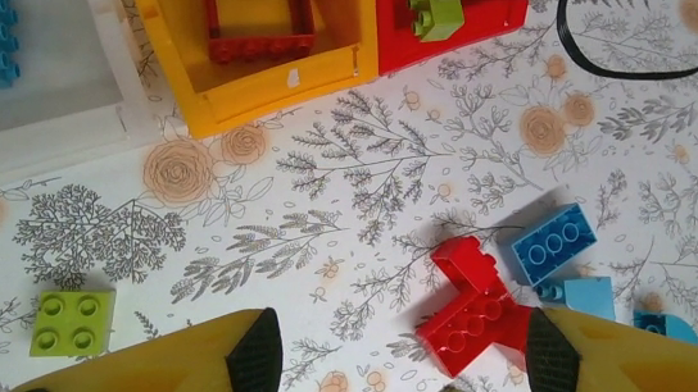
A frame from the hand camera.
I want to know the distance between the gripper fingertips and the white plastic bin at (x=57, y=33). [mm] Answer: 304 millimetres
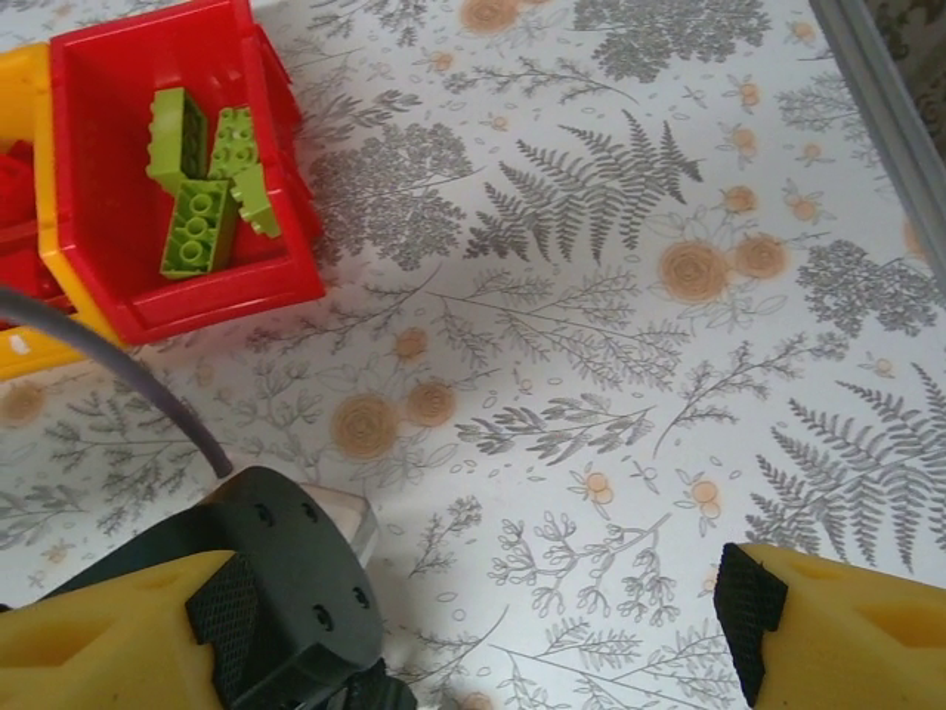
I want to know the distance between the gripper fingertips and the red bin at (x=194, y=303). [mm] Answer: 290 millimetres
